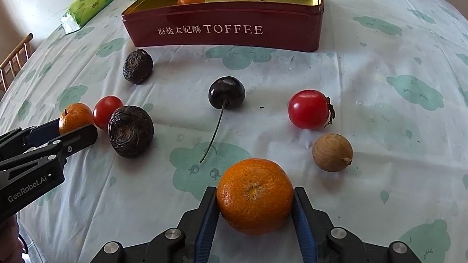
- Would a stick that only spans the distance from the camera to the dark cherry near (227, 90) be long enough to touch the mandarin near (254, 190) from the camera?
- yes
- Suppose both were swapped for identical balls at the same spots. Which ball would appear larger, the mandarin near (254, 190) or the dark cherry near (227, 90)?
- the mandarin
